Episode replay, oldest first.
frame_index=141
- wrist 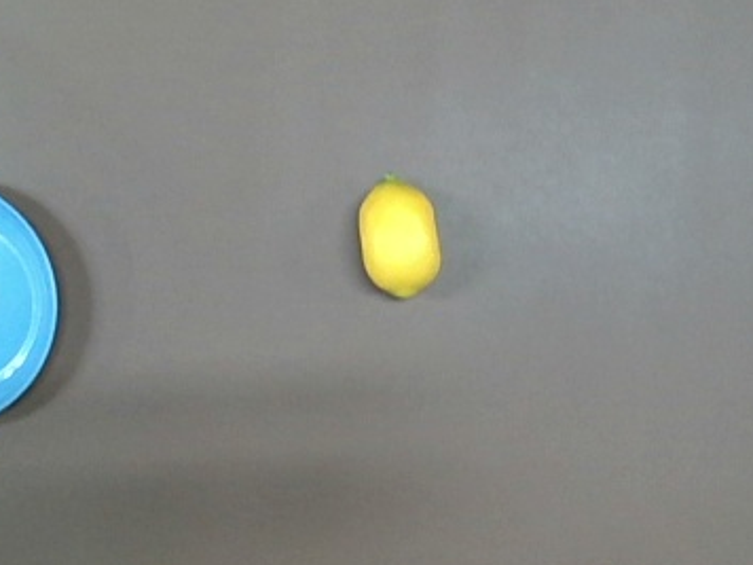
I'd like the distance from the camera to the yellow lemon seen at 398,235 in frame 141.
Around 58.5 cm.

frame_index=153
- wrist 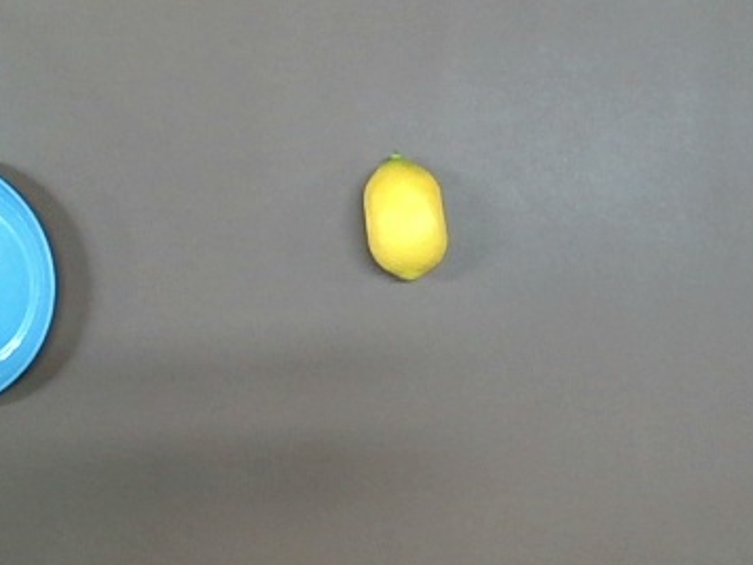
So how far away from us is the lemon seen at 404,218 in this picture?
Around 57.0 cm.

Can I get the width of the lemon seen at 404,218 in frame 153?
Around 5.7 cm.

